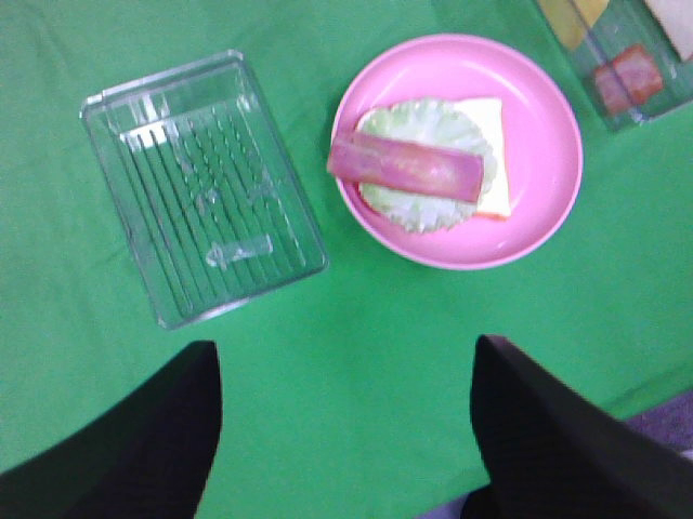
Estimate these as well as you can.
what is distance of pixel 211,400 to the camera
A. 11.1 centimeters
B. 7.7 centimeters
A

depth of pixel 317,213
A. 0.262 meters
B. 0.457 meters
B

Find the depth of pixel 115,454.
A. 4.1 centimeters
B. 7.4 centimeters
B

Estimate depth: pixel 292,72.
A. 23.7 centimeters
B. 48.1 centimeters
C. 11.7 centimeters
B

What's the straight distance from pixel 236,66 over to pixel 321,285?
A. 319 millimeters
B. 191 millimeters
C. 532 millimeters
B

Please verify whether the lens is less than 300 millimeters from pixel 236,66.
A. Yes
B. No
B

